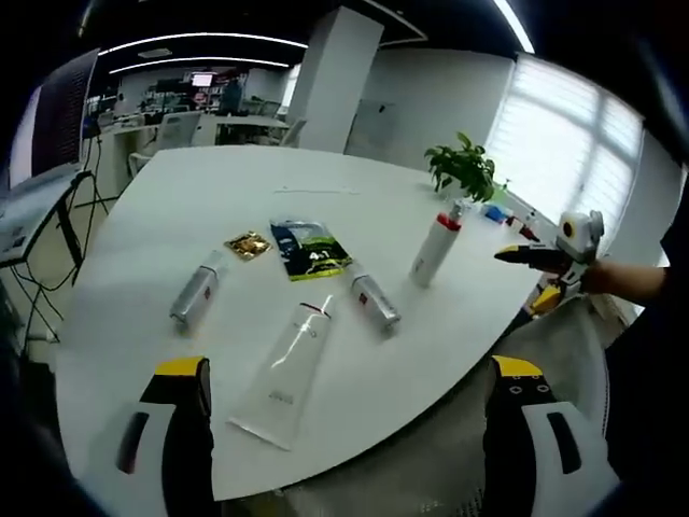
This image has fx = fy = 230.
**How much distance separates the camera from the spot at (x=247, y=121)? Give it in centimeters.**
207.1 centimeters.

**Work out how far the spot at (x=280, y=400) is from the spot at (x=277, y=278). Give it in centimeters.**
18.1 centimeters.

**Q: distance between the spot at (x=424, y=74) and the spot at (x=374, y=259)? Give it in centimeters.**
342.7 centimeters.

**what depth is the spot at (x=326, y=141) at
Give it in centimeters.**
289.6 centimeters.

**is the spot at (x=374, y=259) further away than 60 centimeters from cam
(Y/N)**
N.

